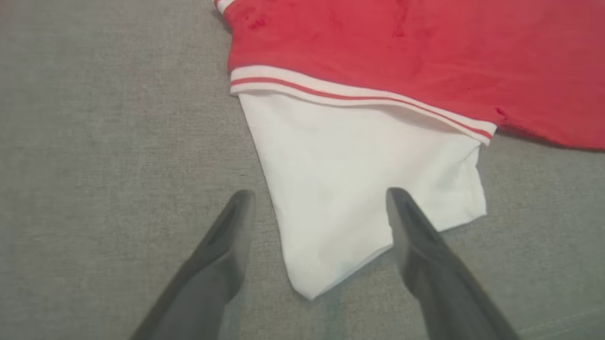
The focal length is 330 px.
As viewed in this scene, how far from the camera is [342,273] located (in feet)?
0.493

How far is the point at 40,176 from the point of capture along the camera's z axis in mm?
152

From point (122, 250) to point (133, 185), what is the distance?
0.100 feet

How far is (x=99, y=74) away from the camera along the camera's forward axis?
0.600ft

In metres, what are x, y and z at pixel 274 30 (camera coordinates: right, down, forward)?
(-0.017, -0.089, 0.212)

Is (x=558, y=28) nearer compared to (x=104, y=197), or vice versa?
(x=104, y=197)

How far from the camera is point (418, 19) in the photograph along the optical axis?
25.9cm

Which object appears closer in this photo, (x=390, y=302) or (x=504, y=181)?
(x=390, y=302)

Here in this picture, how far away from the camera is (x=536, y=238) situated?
0.596 ft

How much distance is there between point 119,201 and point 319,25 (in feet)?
0.538

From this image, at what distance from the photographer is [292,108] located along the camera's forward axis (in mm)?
190

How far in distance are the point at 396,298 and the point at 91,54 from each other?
209 mm

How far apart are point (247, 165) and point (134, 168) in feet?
0.173

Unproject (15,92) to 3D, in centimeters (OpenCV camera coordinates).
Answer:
(-14.3, -3.9, 17.0)

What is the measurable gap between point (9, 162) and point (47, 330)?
7.8 cm

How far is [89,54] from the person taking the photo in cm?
18.9

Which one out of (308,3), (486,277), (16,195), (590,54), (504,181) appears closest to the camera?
(16,195)

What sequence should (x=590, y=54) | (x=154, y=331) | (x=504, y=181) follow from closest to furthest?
(x=154, y=331) < (x=504, y=181) < (x=590, y=54)

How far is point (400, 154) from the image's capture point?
18.5cm

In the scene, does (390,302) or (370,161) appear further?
(370,161)

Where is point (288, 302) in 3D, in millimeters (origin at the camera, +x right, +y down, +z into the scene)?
(-6, 60, 147)

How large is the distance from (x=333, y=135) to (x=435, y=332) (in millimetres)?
130

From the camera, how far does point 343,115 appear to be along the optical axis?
0.193 metres
